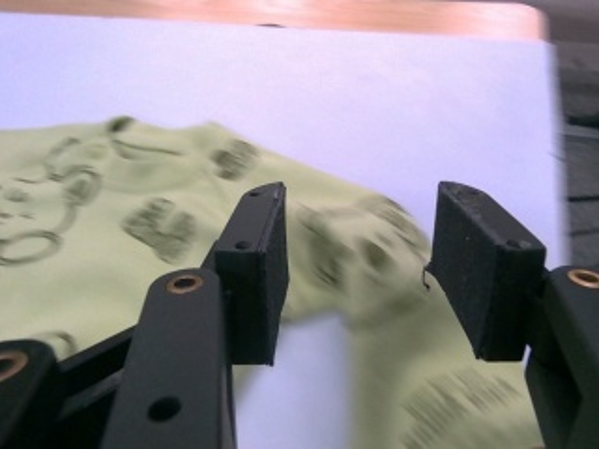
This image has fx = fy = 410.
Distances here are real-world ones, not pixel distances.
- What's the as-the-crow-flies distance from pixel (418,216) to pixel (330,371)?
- 9.3 centimeters or so.
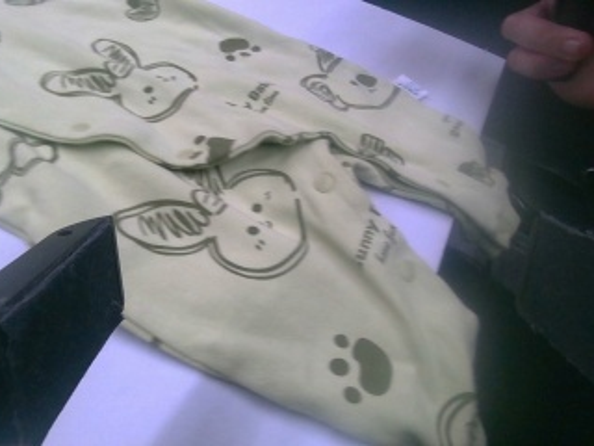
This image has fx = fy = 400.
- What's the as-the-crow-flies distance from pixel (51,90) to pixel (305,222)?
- 15.8 centimeters or so.
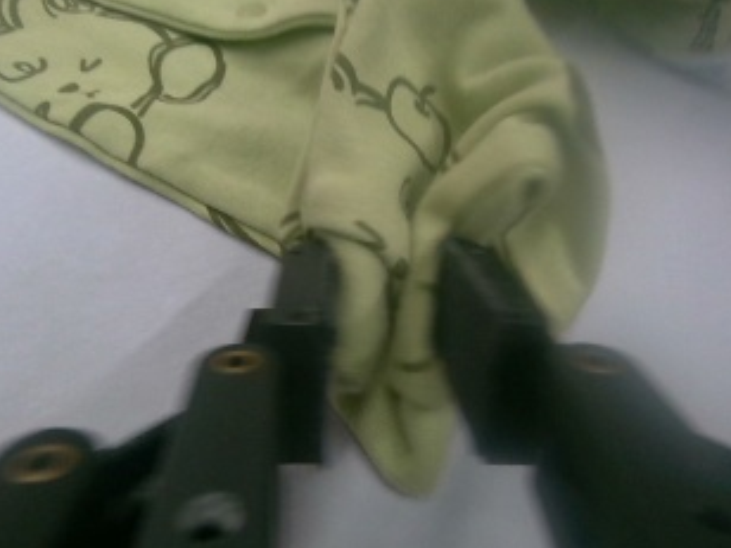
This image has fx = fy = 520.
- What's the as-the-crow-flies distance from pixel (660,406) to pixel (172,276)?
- 9.6 centimeters or so.
